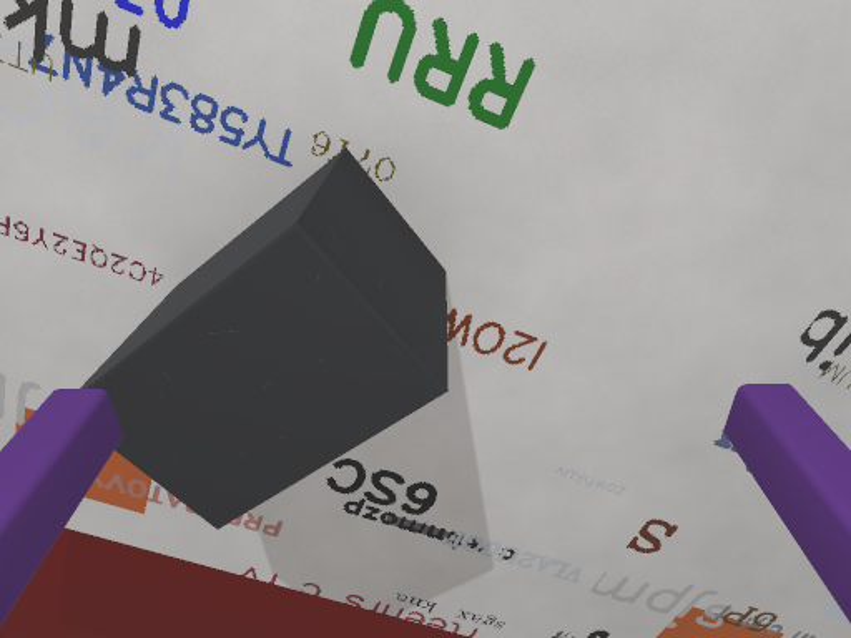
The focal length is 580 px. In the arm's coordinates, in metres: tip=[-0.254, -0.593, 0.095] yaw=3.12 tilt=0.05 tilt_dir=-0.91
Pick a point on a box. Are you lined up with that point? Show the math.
Box: pixel (283, 348)
Where the gripper would land: (432, 203)
Error right in the image ≈ -0.032 m
Error up in the image ≈ -0.012 m
Image right, in the arm's axes = (cos(yaw), sin(yaw)) = (cos(3.12), sin(3.12)) = (-1.000, 0.022)
Image up, in the arm's axes = (-sin(yaw), cos(yaw)) = (-0.022, -1.000)
Move = error right × image right + error up × image up = -0.032 × (-1.000, 0.022) + (-0.012) × (-0.022, -1.000) = (0.032, 0.011) m
New position = tip + move = (-0.254, -0.593) + (0.032, 0.011) = (-0.222, -0.582) m
Distance to move = √(0.032² + 0.011²) = 0.034 m
Lined up (within 0.02 m)? 0.034 ≥ 0.02, so no
